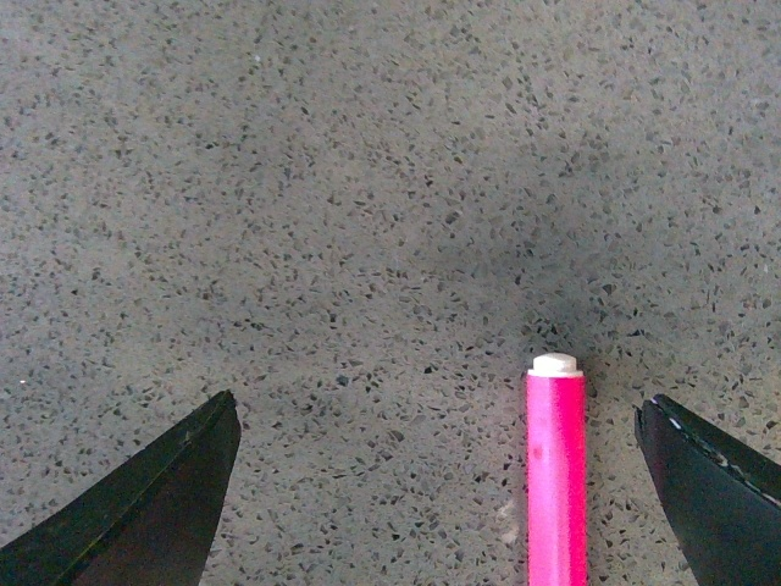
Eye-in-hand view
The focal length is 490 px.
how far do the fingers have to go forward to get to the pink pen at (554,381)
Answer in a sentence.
The fingertips would draw level with the pink pen at (554,381) after a forward move of 2.8 centimeters.
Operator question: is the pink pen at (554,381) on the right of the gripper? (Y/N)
Y
